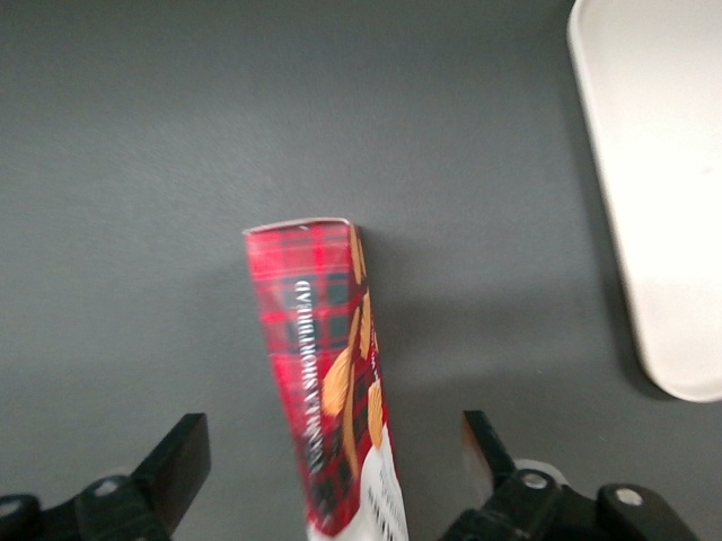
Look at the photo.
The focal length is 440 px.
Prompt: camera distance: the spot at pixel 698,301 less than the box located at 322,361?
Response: No.

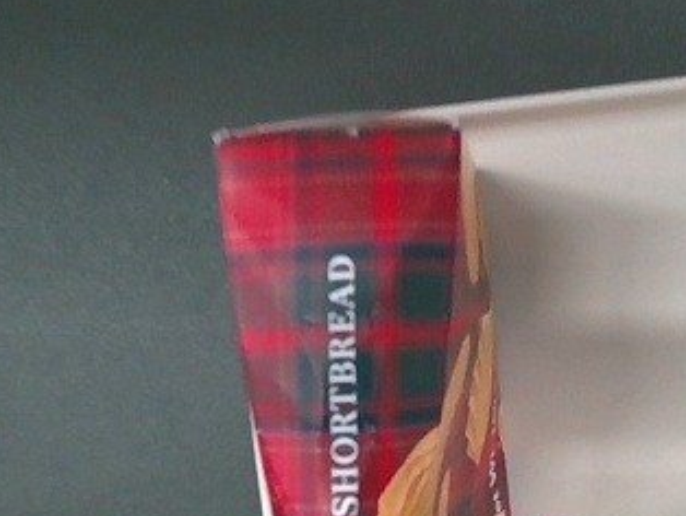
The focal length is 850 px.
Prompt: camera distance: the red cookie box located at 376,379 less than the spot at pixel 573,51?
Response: Yes.

